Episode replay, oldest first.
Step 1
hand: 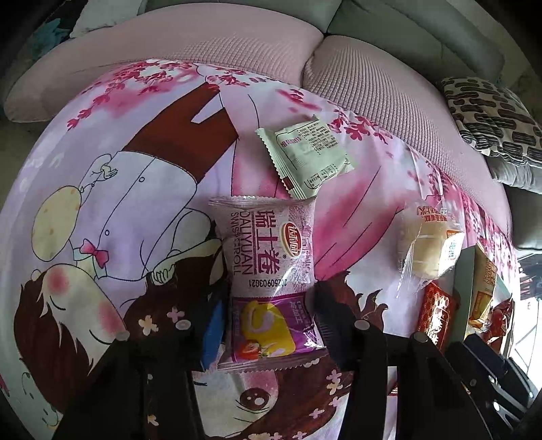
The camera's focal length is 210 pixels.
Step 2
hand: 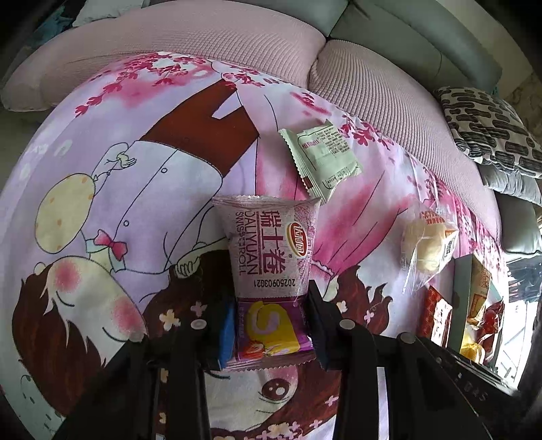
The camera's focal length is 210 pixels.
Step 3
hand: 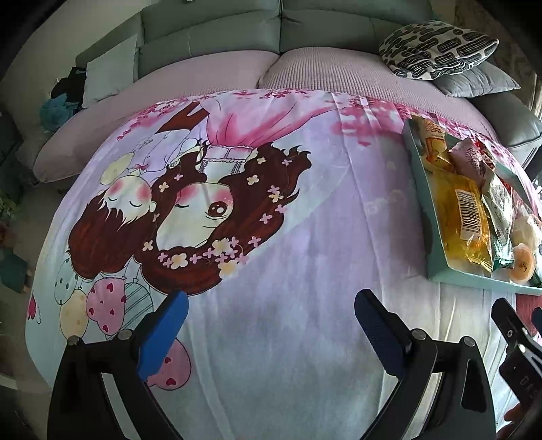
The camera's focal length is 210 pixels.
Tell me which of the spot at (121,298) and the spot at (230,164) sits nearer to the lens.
The spot at (121,298).
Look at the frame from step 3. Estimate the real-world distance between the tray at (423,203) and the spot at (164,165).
11.7 inches.
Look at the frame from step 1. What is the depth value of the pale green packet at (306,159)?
5.4 inches.
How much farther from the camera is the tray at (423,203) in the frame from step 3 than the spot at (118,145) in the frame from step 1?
1.6 inches.
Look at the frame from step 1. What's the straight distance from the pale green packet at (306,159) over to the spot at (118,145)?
5.9 inches.
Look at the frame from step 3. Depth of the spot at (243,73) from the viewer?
17.5 inches.
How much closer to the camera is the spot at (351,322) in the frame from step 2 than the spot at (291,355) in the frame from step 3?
2.0 inches.
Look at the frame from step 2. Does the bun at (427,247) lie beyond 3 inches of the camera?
Yes.
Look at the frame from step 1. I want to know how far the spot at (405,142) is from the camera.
9.3 inches.
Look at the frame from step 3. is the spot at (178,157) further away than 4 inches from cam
Yes.
